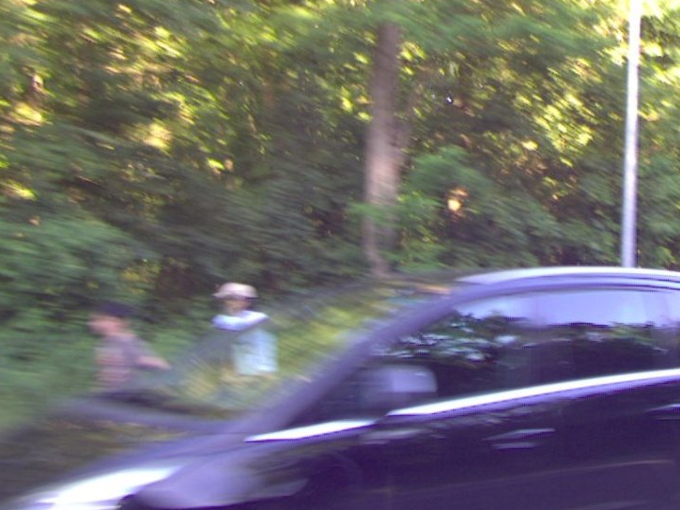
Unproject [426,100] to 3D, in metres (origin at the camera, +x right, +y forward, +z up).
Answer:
(1.46, 15.33, 2.43)

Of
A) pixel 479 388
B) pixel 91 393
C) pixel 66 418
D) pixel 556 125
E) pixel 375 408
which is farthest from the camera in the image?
pixel 556 125

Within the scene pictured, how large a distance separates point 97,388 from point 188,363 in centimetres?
52

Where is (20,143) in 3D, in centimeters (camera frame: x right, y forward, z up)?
(-376, 1167, 127)

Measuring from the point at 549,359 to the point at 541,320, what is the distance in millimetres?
172

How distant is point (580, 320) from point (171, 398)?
1863 millimetres

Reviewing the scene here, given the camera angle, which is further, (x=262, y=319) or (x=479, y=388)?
(x=262, y=319)

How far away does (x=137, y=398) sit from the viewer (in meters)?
4.03

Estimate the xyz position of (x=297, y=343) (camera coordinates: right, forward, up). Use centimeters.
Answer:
(-17, 389, -35)

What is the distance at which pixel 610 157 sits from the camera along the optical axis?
50.3ft

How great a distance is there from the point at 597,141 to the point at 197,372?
14.9 metres

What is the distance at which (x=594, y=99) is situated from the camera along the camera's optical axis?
46.1ft

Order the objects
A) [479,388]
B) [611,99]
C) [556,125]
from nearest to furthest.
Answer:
[479,388] < [611,99] < [556,125]

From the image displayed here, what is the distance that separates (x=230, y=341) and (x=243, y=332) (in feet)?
0.63

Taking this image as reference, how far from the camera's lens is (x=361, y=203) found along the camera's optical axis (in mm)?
11958

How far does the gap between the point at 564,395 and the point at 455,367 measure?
0.88m

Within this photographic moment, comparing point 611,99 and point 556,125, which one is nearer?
point 611,99

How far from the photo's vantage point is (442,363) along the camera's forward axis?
18.2ft

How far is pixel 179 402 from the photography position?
12.0 feet

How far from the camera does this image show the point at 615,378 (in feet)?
14.0

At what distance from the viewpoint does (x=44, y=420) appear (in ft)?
12.6

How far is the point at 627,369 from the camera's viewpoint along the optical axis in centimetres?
432

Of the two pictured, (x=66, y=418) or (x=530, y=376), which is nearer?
(x=66, y=418)
